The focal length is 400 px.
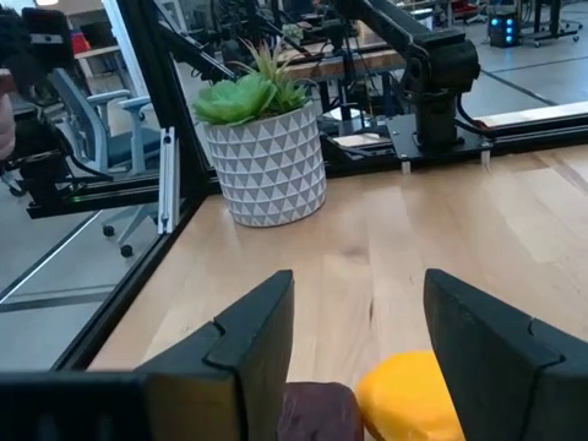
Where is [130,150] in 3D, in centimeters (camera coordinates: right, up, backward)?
(-85.9, 37.4, -217.5)

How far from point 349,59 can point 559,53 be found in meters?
4.07

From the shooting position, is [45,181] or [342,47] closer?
[45,181]

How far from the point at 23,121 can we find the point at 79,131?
1733 mm

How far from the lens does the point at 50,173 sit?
638 millimetres

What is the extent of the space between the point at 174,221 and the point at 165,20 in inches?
9.82

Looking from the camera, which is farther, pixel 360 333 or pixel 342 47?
pixel 342 47

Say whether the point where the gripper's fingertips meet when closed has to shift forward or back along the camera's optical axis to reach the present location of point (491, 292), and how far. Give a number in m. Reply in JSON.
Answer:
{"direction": "forward", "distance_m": 0.196}

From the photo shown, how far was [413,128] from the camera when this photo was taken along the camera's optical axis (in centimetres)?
60.9

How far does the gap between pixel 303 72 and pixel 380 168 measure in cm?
127.1

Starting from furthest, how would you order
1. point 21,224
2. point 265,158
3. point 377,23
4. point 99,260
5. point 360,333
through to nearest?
point 21,224, point 99,260, point 377,23, point 265,158, point 360,333

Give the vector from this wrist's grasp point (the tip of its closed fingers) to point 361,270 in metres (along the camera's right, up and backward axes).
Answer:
(0.044, -0.028, -0.256)

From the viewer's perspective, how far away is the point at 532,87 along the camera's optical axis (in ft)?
11.30

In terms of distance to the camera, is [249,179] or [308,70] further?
[308,70]

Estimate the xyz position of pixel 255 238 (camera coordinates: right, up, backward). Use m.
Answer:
(-0.043, -0.020, -0.460)

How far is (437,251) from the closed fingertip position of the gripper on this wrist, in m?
0.28

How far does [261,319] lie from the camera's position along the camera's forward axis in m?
0.08

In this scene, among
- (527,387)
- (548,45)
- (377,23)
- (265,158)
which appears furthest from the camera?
(548,45)

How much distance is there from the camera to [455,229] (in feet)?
1.28

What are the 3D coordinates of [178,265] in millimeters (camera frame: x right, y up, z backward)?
(-125, -48, -444)

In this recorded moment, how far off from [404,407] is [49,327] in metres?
2.04

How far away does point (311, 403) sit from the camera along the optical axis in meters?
0.19

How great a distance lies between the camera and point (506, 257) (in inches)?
13.19

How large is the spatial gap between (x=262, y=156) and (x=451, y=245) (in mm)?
215

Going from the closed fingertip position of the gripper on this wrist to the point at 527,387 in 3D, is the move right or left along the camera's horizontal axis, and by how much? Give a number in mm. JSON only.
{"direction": "right", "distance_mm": 17}

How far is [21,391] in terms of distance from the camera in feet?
0.12

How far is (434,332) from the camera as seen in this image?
96 mm
